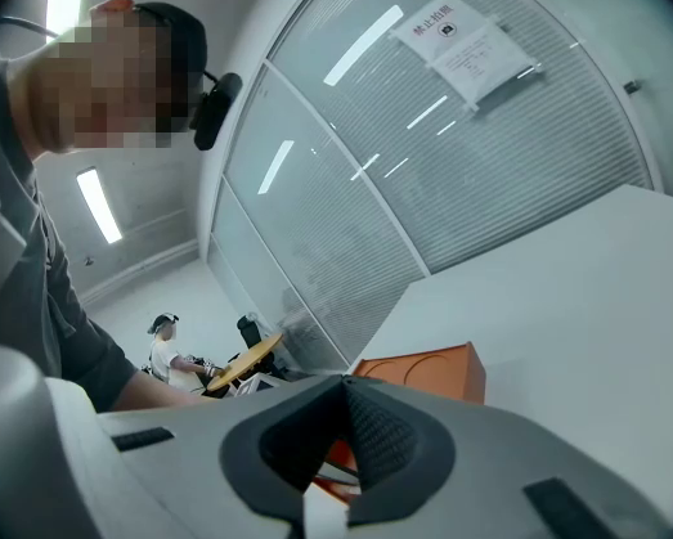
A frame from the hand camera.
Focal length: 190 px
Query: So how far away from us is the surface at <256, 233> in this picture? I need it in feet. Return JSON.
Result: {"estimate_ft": 5.5}
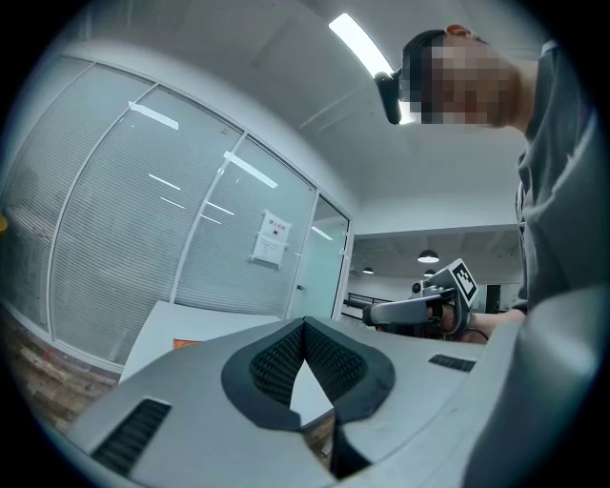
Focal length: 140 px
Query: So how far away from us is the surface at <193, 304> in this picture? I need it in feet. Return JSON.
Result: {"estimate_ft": 2.9}
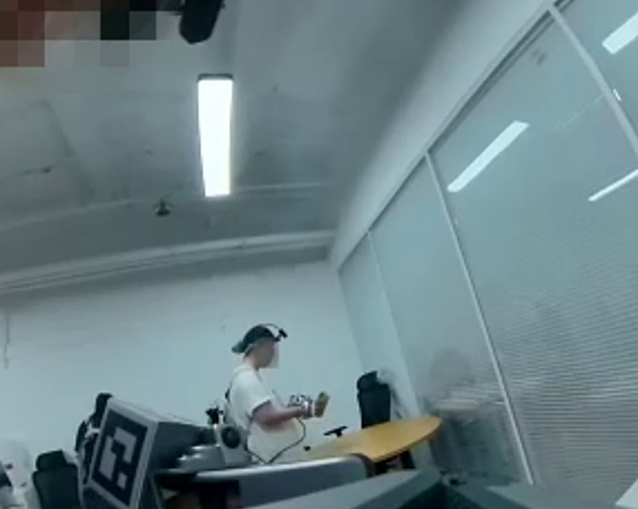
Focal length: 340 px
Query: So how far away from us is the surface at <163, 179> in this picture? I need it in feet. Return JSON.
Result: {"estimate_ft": 12.4}
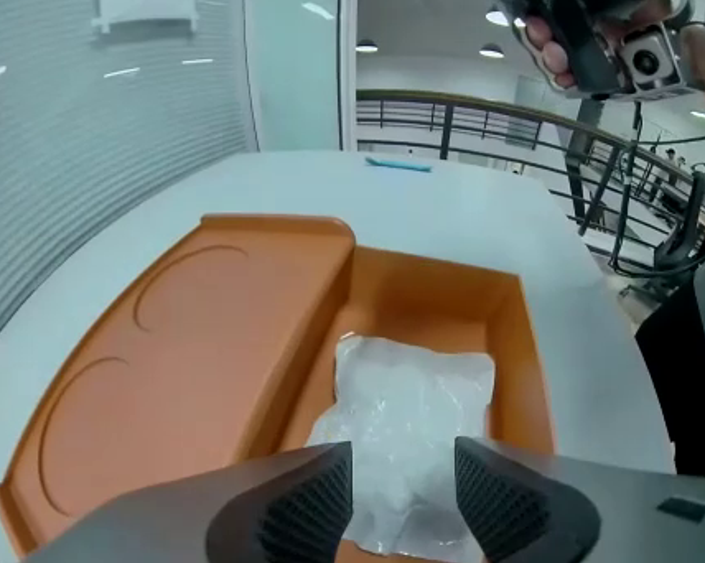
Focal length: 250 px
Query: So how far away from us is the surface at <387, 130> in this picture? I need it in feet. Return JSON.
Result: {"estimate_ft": 12.1}
